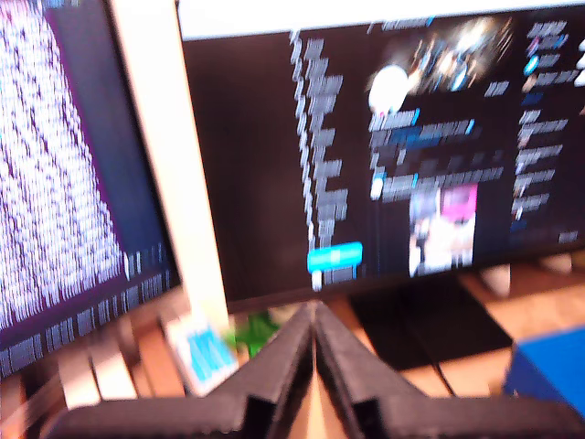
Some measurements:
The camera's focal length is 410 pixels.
Question: The point at (x=383, y=171) from the point at (x=470, y=331), distance (cm)? Just the number.
Answer: 29.7

Question: What depth would a depth sensor at the camera report for the point at (x=290, y=176) (cm)? Just the number.
Answer: 43.1

Question: the depth at the point at (x=470, y=331) (cm)? Just the number.
Answer: 59.7

Question: Which has the larger depth value, the point at (x=494, y=69) or the point at (x=496, y=262)?
Answer: point at (x=496, y=262)

Question: So how far away from us is the point at (x=175, y=294) in this picture (cm)? Just the number.
Answer: 52.3

Question: What's the depth to the point at (x=15, y=395) (cm)? Just the number.
Answer: 50.1

Question: What's the distance to the point at (x=383, y=171) from the camera position (cm)? Just the number.
Answer: 45.4

